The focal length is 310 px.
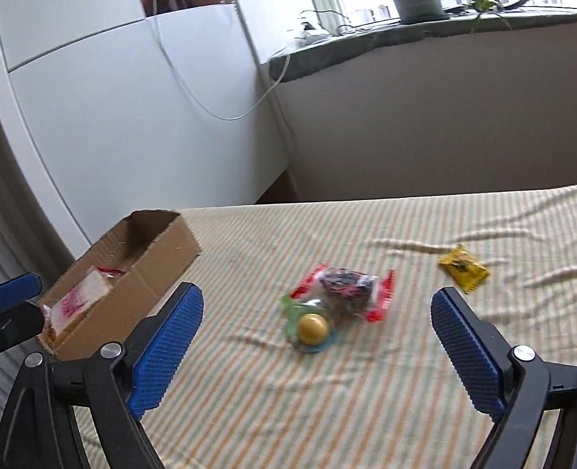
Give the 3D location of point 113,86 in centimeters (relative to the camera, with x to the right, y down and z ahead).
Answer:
(-31.7, -24.8, 42.8)

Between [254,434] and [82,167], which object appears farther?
[82,167]

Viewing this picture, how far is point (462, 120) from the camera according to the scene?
58.3cm

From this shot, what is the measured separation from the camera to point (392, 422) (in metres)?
0.16

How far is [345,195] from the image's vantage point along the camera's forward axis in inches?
34.95

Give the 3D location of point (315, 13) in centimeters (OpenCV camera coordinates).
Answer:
(10.0, -94.1, 105.8)

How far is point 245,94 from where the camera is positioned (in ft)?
2.37

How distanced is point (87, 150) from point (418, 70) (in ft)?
2.24

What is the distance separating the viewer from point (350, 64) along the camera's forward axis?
63.4 cm

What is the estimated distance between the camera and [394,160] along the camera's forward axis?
0.73 metres

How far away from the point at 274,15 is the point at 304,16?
28.4cm

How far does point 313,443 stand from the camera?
169mm

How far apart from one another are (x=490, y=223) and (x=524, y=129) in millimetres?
475

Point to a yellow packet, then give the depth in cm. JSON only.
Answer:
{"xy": [462, 270], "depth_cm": 23.1}

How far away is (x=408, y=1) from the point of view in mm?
526

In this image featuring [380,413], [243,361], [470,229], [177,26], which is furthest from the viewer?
[177,26]

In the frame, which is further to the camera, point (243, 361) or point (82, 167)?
point (82, 167)

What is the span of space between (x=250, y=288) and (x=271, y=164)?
0.57 m
